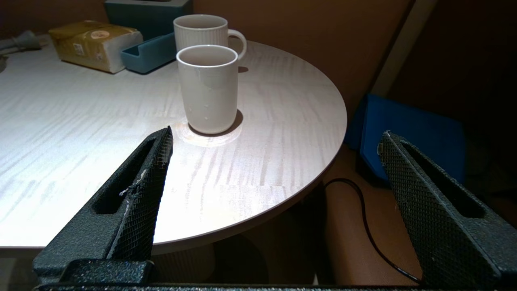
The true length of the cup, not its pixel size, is 114 mm.
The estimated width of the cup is 69 mm.
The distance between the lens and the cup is 297 mm.
